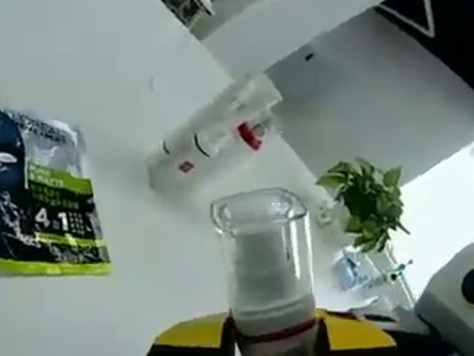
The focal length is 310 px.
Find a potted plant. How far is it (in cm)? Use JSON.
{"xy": [365, 188], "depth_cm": 111.4}
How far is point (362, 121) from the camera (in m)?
3.012
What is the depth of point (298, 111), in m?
3.403
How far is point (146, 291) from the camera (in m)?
0.259
